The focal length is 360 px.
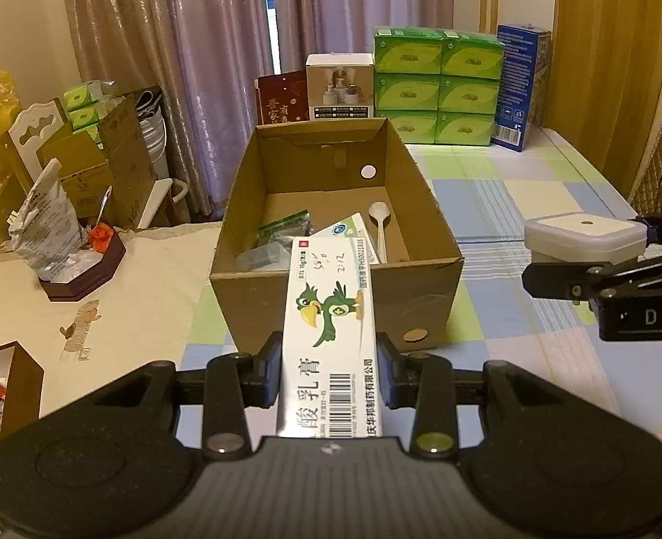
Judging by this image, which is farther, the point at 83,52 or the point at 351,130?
the point at 83,52

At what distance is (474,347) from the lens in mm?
362

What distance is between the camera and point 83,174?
898 millimetres

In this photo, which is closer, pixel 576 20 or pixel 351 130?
pixel 351 130

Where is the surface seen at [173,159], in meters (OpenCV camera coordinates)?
(-0.787, -0.544, 1.606)

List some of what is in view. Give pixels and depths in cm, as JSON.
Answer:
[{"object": "foil bag", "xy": [47, 227], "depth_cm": 79.5}, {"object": "open cardboard box", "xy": [429, 207], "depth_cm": 35.6}, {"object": "green bird", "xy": [331, 326], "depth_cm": 14.3}, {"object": "blue carton", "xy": [521, 87], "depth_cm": 59.7}, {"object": "white spoon", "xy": [380, 217], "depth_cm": 51.3}, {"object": "white product box", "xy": [338, 87], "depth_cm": 62.6}]

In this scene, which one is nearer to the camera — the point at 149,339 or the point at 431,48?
the point at 431,48

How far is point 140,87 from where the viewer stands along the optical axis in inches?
55.62

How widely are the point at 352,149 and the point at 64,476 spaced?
0.55m

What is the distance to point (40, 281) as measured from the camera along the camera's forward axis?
0.76 m

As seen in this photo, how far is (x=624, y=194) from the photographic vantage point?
0.94 m

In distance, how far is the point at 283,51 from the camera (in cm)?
133.5

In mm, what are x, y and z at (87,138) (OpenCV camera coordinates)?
(-738, -385, 841)

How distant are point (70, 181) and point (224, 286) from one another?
1.01 meters

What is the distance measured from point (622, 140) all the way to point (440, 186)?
0.83 metres

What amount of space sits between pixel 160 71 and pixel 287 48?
0.59 metres

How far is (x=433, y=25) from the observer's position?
51.49 inches

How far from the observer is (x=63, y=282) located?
76.5cm
